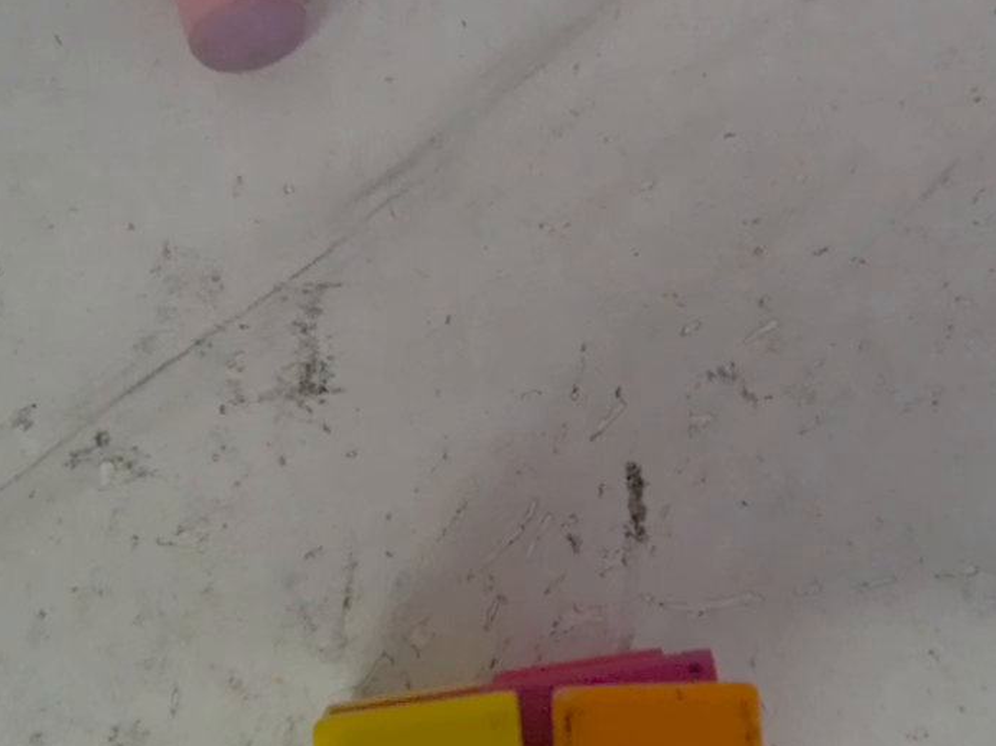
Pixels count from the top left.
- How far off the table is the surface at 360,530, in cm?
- 0.0 cm
